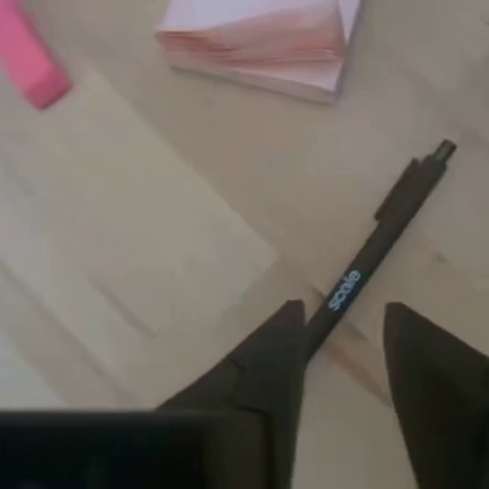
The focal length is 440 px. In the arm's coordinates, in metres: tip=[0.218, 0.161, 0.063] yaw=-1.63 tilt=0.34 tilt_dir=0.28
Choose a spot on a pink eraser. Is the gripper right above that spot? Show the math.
Pink eraser: at (21, 50)
Going straight down, the gripper lands at: (349, 281)
Error right in the image ≈ -0.143 m
Error up in the image ≈ 0.100 m
Image right, in the arm's axes = (cos(yaw), sin(yaw)) = (cos(-1.63), sin(-1.63)) = (-0.059, -0.998)
Image up, in the arm's axes = (-sin(yaw), cos(yaw)) = (0.998, -0.059)
Move = error right × image right + error up × image up = -0.143 × (-0.059, -0.998) + 0.100 × (0.998, -0.059) = (0.108, 0.137) m
Goal = tip + move = (0.218, 0.161) + (0.108, 0.137) = (0.326, 0.298) m
Length of the move = √(0.108² + 0.137²) = 0.174 m
Lined up (within 0.02 m)? 0.174 ≥ 0.02, so no
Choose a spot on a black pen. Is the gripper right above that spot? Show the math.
Black pen: at (376, 247)
Going straight down, the gripper lands at: (349, 281)
Error right in the image ≈ 0.010 m
Error up in the image ≈ 0.014 m
Image right, in the arm's axes = (cos(yaw), sin(yaw)) = (cos(-1.63), sin(-1.63)) = (-0.059, -0.998)
Image up, in the arm's axes = (-sin(yaw), cos(yaw)) = (0.998, -0.059)
Move = error right × image right + error up × image up = 0.010 × (-0.059, -0.998) + 0.014 × (0.998, -0.059) = (0.013, -0.011) m
Goal = tip + move = (0.218, 0.161) + (0.013, -0.011) = (0.231, 0.150) m
Length of the move = √(0.013² + (-0.011)²) = 0.017 m
Lined up (within 0.02 m)? 0.017 < 0.02, so yes
